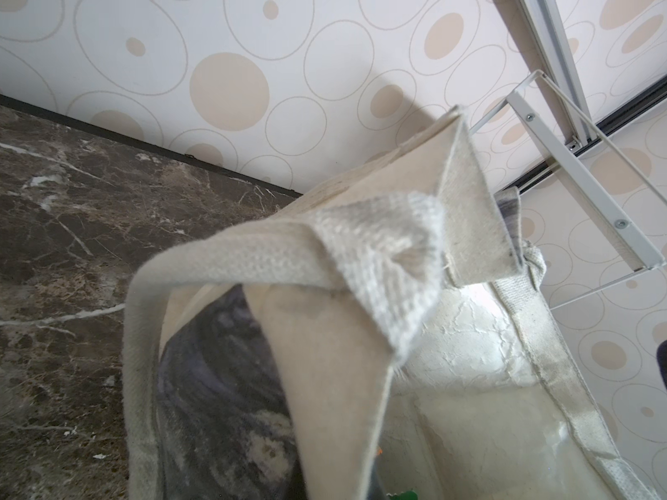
**Question:** How far apart are the spot at 144,251 and the spot at 266,111 in real space, point to point? Use a full sentence.
**Answer:** The direct distance between the spot at 144,251 and the spot at 266,111 works out to 10.0 inches.

**Question:** The spot at 144,251 is how far from the camera? Use a full sentence.
**Answer:** From where the picture was taken, the spot at 144,251 is about 11.9 inches away.

**Question:** Of the spot at 379,58 and the spot at 5,300, which sits deeper in the scene? Use a full sentence.
**Answer:** Of the spot at 379,58 and the spot at 5,300, the one farther from the camera is the spot at 379,58.

**Question:** Looking at this photo, what's the depth of the spot at 522,106? Use a full sentence.
**Answer:** The spot at 522,106 sits 11.8 inches from the camera.

**Question:** Quick check: how far is the spot at 522,106 from the spot at 379,58? Use a full sentence.
**Answer:** From the spot at 522,106 to the spot at 379,58 it is 8.3 inches.

**Question:** 10 inches: is the spot at 184,187 farther than that from the camera?
**Answer:** Yes

**Question:** Depth reading at the spot at 266,111? Use a full sentence.
**Answer:** The estimated depth of the spot at 266,111 from the camera is 16.6 inches.

**Question:** Depth to the spot at 195,43, please. Use a full sentence.
**Answer:** The photo places the spot at 195,43 at a depth of 12.9 inches.

